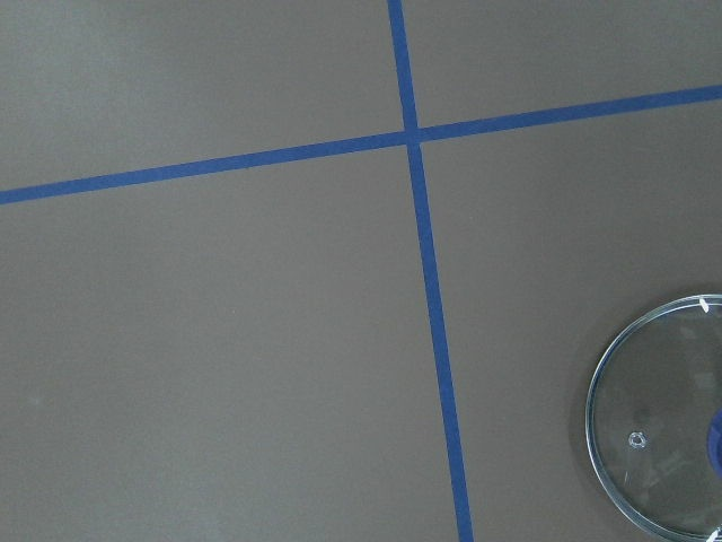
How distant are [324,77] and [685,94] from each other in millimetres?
258

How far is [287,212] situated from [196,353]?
126 millimetres

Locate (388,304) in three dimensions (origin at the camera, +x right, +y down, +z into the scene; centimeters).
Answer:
(2.0, 2.3, 38.3)

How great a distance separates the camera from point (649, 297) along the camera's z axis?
36.9 cm

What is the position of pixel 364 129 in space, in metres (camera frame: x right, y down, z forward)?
(0.003, -0.106, 0.385)

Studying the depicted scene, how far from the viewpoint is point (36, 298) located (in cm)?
40.4

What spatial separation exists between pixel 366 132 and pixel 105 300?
0.770 ft

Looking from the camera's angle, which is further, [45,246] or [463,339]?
[45,246]

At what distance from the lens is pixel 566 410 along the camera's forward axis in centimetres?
37.2

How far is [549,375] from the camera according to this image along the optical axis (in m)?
0.37

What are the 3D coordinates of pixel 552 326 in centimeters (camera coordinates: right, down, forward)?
(13.6, 3.8, 37.4)

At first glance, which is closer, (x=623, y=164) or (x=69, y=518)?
(x=623, y=164)

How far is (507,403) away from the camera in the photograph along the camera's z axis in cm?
37.6

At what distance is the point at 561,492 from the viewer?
0.37m

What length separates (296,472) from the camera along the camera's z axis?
387 mm

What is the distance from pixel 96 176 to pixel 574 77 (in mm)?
363

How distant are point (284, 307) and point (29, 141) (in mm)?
239

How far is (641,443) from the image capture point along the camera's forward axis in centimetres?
36.3

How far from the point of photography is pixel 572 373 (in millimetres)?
372

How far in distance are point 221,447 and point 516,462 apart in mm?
216
